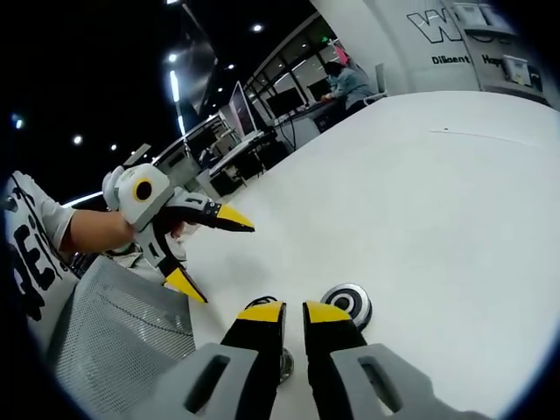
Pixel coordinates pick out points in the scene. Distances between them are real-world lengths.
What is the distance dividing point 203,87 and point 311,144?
0.528 metres

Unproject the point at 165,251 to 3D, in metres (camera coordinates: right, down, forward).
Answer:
(-0.143, 0.044, 0.178)

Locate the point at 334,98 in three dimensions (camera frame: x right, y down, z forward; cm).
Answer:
(53.6, -135.6, 181.3)

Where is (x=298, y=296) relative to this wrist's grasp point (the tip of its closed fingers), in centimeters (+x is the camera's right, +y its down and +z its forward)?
(0.6, 2.3, 5.1)

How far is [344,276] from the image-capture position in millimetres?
169

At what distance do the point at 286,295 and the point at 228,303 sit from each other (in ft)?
0.290

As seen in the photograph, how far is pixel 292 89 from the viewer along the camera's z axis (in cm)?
233.9

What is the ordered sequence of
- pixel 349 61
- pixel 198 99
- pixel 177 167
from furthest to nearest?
pixel 177 167, pixel 349 61, pixel 198 99

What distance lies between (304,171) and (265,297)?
32.3 cm

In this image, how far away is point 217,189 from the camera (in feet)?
11.677

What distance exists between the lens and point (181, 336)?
0.205m

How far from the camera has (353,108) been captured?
1735mm

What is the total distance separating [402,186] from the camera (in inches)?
8.62

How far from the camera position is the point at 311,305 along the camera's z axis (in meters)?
0.101

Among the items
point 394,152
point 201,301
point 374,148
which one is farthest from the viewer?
point 374,148

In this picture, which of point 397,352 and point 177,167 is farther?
point 177,167

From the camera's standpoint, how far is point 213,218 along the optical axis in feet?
0.680

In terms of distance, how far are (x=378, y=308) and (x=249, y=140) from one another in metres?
0.690

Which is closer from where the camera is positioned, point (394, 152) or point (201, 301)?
point (201, 301)

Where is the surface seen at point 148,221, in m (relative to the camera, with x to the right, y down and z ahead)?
(-0.180, 0.010, 0.186)

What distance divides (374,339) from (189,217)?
0.244 m

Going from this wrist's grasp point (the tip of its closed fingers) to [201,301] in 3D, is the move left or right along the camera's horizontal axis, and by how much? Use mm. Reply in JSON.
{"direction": "left", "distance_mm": 90}

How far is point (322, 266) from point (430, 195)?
0.160m

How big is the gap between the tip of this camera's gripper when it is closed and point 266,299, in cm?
8.3

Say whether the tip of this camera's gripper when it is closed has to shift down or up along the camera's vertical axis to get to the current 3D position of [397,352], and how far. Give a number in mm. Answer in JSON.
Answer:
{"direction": "down", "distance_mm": 37}

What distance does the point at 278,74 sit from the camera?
350.4cm

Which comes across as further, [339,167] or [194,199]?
[339,167]
